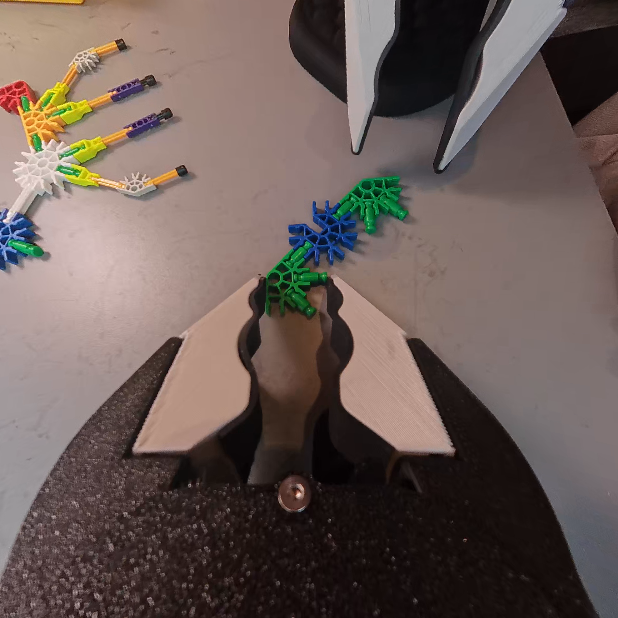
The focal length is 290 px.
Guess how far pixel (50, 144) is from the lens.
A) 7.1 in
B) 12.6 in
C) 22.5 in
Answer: A
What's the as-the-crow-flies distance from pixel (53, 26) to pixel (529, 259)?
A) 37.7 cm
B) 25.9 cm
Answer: A
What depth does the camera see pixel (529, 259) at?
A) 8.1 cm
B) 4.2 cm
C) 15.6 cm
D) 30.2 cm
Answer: C
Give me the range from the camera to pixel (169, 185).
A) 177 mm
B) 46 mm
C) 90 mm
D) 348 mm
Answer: A
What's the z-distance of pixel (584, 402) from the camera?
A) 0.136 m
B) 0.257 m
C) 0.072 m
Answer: A
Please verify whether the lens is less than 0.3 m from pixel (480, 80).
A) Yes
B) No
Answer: A
